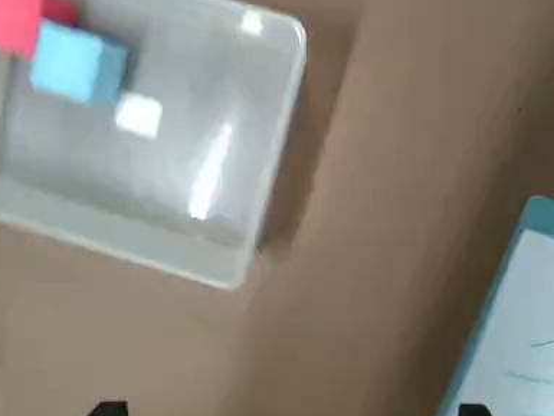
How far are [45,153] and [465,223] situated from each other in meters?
0.45

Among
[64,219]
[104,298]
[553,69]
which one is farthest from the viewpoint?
[104,298]

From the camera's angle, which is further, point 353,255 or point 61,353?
point 61,353

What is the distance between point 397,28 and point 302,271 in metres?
0.27

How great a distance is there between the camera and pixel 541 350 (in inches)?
22.27

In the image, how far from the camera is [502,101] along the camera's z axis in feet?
1.77

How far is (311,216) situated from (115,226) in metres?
0.20

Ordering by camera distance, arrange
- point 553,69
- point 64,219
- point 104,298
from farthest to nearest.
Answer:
point 104,298 > point 64,219 > point 553,69

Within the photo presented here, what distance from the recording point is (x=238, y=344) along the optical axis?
0.62m

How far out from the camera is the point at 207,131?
0.59 meters

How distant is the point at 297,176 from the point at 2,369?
1.370ft

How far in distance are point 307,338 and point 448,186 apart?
223 mm

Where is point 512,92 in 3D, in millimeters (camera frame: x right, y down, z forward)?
(233, -114, 537)

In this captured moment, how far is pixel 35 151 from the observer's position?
62.5cm

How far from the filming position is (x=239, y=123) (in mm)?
584

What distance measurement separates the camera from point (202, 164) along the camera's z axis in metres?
0.60

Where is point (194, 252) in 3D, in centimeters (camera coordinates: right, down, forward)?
(-8.2, 4.5, 57.4)

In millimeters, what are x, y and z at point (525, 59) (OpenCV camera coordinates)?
(243, -145, 531)

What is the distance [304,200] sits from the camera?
1.923 ft

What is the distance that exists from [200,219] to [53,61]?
0.20 m

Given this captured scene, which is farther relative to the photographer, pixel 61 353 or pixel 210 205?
pixel 61 353

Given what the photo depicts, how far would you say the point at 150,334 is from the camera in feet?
2.09
